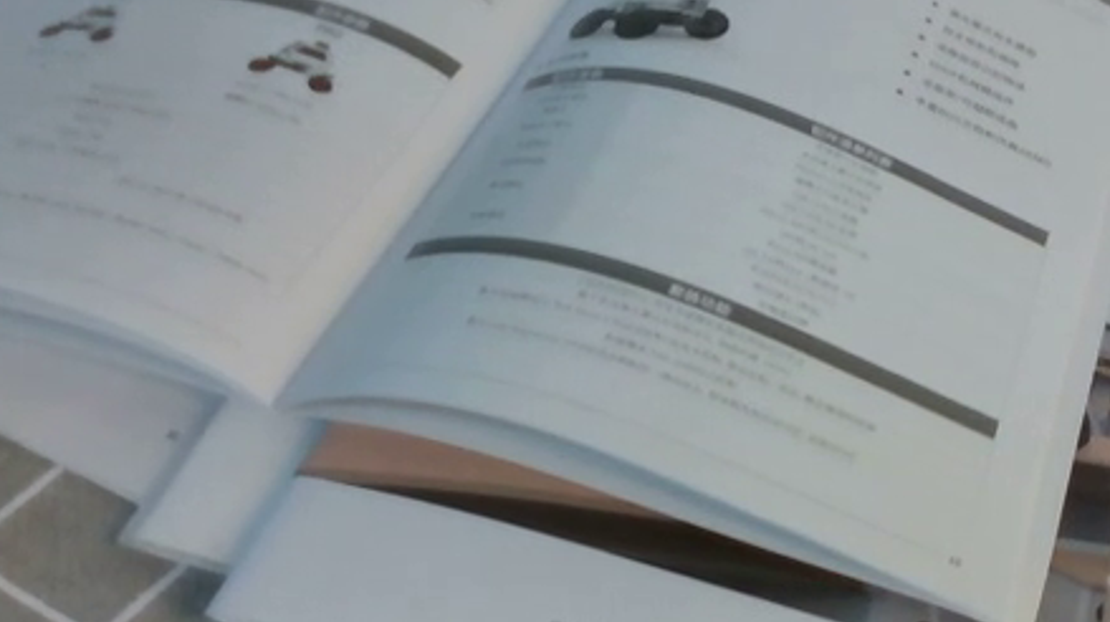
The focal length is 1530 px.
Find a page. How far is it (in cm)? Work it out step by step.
Pixel: (762, 249)
Edge pixels: (495, 122), (1105, 313)
Apparent size = sqrt((1105 - 495)^2 + (313 - 122)^2) = 639 px
Real size: about 20.0 cm
Depth = focal length * real size / apparent size = 1530 * 20.0 / 639 = 47.9 cm
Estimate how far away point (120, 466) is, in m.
0.409
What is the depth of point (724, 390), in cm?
40.9
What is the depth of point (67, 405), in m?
0.420
